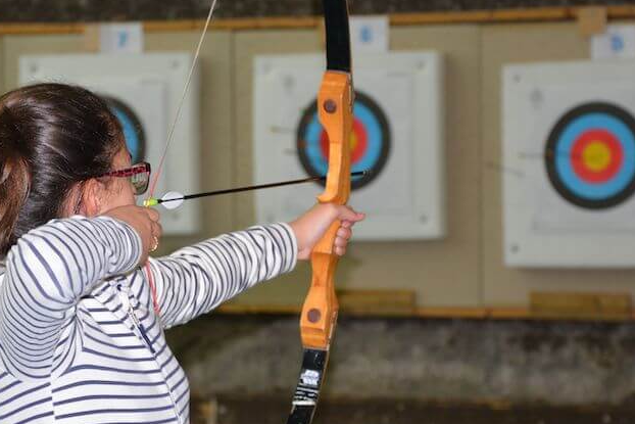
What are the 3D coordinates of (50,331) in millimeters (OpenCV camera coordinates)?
(-207, 92, 2019)

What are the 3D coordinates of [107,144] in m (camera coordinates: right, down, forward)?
(-0.19, -0.06, 2.36)

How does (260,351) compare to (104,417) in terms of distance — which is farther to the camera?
(260,351)

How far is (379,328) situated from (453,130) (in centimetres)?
62

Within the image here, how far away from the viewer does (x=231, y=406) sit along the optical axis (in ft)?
24.4

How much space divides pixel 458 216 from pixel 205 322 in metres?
0.84

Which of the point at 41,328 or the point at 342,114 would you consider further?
the point at 342,114

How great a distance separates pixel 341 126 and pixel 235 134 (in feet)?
14.4

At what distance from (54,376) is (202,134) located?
5.26 metres

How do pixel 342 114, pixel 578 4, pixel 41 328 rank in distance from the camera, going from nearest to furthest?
pixel 41 328 → pixel 342 114 → pixel 578 4

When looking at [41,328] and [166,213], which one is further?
[166,213]

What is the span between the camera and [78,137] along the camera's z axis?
2.31m

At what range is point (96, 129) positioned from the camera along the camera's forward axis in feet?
7.67

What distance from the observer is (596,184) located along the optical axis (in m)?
6.87

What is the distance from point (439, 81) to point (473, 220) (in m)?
0.40

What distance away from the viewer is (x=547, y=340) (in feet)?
23.2

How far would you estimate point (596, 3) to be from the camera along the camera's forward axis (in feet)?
22.8

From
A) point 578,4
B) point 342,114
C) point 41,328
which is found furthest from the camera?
point 578,4

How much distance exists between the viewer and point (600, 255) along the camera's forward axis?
6813mm

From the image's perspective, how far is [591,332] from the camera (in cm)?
701

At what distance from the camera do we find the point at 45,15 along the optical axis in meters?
7.68

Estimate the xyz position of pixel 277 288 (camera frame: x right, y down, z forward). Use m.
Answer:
(-0.11, 0.21, 7.14)

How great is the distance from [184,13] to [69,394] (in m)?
5.37
